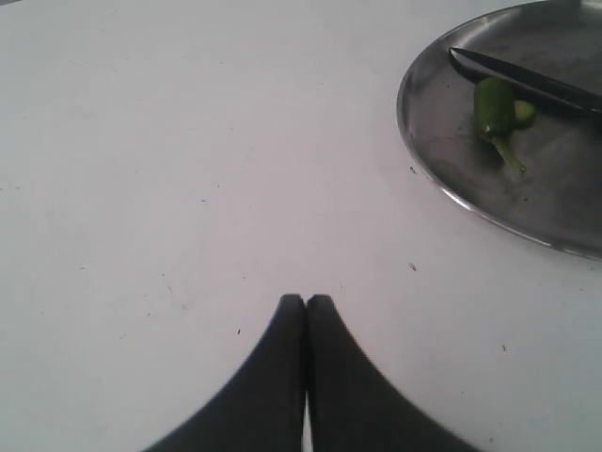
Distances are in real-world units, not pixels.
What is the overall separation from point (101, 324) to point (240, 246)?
8.5cm

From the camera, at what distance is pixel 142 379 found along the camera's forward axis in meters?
0.224

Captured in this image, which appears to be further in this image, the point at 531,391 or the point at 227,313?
the point at 227,313

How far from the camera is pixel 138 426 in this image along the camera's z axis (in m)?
0.210

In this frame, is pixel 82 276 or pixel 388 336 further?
pixel 82 276

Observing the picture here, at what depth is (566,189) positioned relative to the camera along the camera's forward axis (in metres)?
0.263

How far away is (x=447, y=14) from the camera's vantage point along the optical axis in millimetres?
423

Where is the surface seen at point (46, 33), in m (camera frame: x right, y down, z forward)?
(-0.289, -0.196, 0.536)

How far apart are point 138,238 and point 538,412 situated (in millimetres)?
230

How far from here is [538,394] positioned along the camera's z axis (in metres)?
0.194

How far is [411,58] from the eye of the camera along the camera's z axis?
0.384 meters

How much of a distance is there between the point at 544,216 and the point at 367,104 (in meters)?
0.151

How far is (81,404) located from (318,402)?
19.2 centimetres

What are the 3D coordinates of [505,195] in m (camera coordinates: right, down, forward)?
(0.118, -0.005, 0.266)

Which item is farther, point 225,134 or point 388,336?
point 225,134

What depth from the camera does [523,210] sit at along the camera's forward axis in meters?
0.257

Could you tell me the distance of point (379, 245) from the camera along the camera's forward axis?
0.848 ft

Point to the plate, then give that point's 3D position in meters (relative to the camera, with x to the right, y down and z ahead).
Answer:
(442, 179), at (0.087, -0.015, 0.281)
